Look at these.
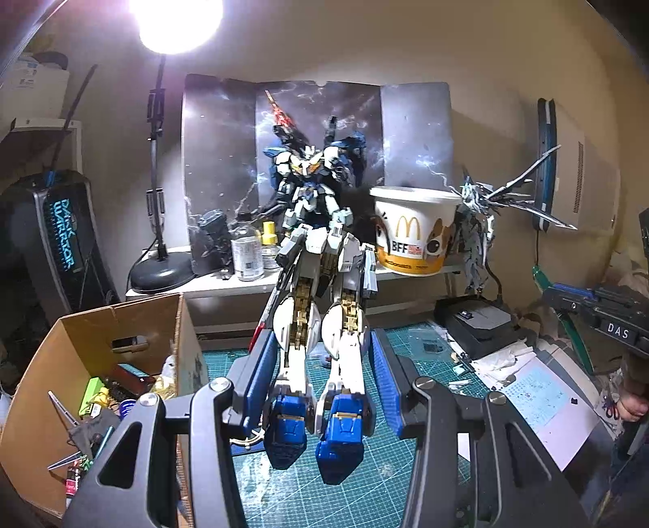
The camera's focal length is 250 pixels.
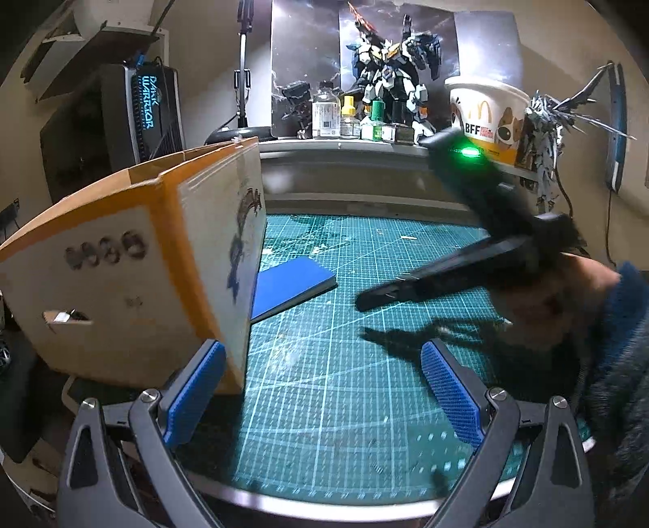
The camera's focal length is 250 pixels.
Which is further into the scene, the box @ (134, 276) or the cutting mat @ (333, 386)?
The cutting mat
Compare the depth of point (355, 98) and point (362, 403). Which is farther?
Point (355, 98)
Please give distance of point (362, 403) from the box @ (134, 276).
167 millimetres
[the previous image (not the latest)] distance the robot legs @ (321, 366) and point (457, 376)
247 millimetres
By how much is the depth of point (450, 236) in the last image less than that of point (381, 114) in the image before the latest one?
81 millimetres
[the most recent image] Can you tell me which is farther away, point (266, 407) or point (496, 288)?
Point (266, 407)
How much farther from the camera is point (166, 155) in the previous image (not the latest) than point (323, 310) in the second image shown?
158 millimetres
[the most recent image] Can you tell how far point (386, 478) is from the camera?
114 millimetres
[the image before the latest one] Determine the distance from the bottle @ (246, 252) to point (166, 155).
299 millimetres
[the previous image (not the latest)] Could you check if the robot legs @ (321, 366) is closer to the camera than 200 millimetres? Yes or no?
No
